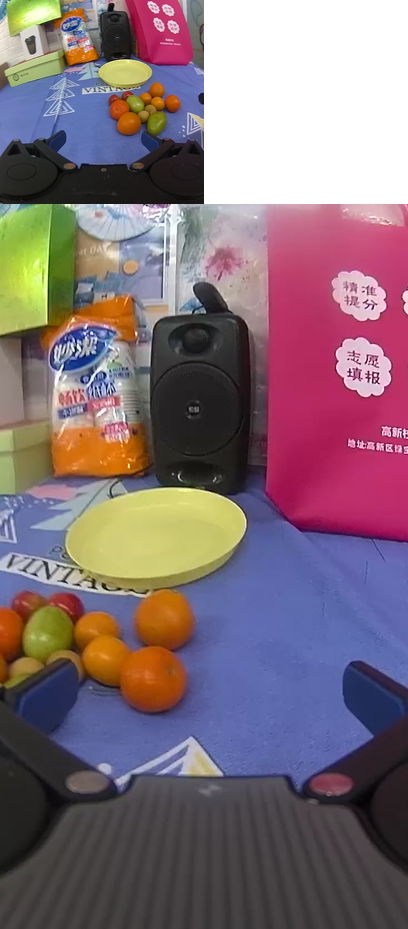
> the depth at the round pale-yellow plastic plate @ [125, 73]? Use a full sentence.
The image puts the round pale-yellow plastic plate @ [125, 73] at a depth of 403 mm.
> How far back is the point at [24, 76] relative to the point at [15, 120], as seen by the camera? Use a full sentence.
How much farther the point at [24, 76] is than the point at [15, 120] from the camera: 169 mm.
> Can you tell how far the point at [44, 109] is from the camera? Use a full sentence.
The image puts the point at [44, 109] at a depth of 287 mm.
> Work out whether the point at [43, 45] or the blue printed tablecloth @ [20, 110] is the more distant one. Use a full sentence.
Of the point at [43, 45] and the blue printed tablecloth @ [20, 110], the more remote from the camera is the point at [43, 45].
